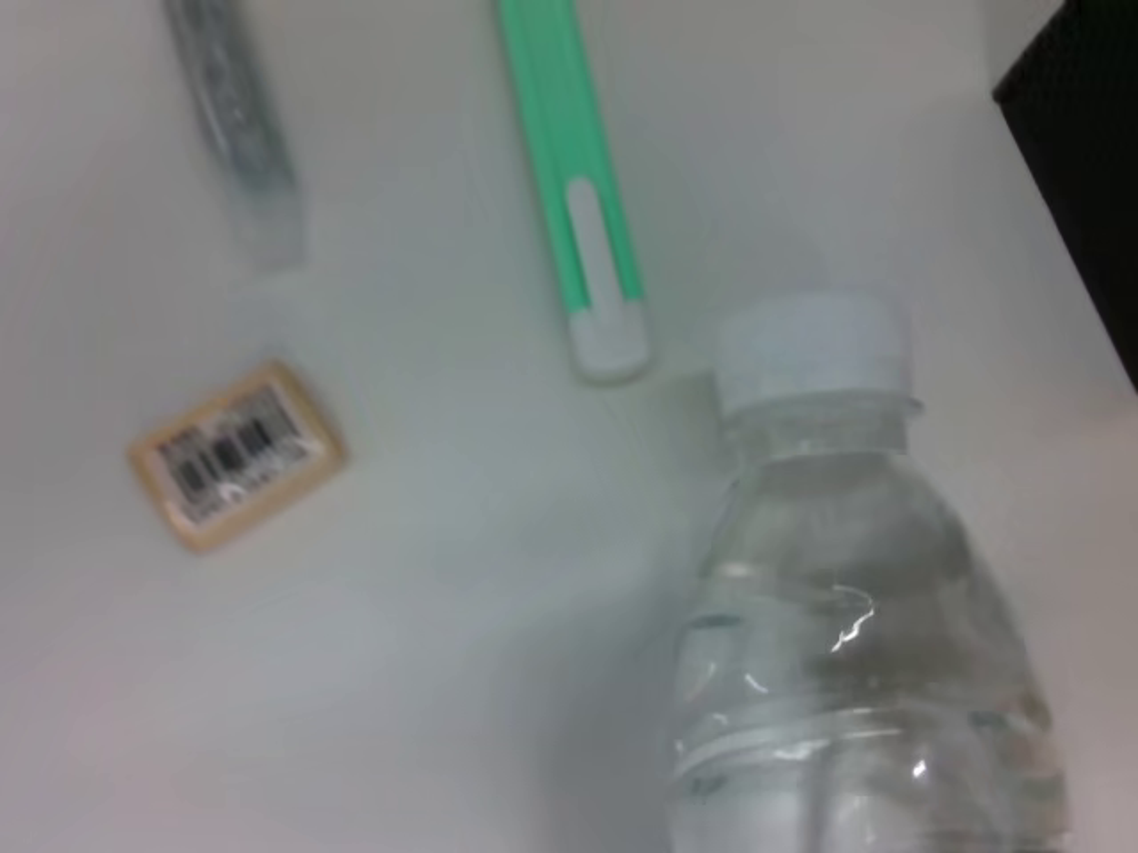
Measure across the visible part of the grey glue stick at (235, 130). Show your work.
Physical size ≈ 1.4 cm
Edges: (204, 141), (277, 117)
Apparent size = √((277 - 204)² + (141 - 117)²) = 77 px
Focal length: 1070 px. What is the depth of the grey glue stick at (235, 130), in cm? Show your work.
Distance = focal length · physical size / apparent size = 1070 · 1.4 / 77 = 19.5 cm
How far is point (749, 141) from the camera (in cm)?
22.2
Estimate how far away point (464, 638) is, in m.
0.199
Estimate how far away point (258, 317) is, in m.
0.209
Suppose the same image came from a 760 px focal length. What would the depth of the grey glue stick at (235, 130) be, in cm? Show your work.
Distance = focal length · physical size / apparent size = 760 · 1.4 / 77 = 13.8 cm
